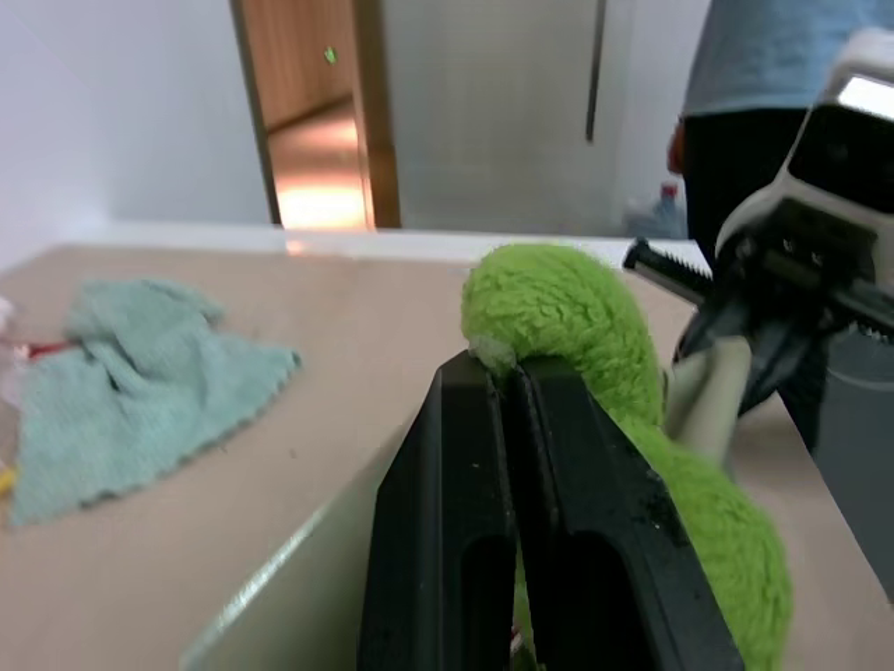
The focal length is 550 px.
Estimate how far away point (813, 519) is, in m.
0.301
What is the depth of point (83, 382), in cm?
35.9
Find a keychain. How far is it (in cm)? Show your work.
Location: (559, 329)
Edges: (490, 251), (791, 597)
Apparent size = sqrt((791 - 490)^2 + (597 - 251)^2) = 459 px
Actual size: about 7.2 cm
Depth = focal length * actual size / apparent size = 550 * 7.2 / 459 = 8.6 cm
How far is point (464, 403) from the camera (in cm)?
7.3
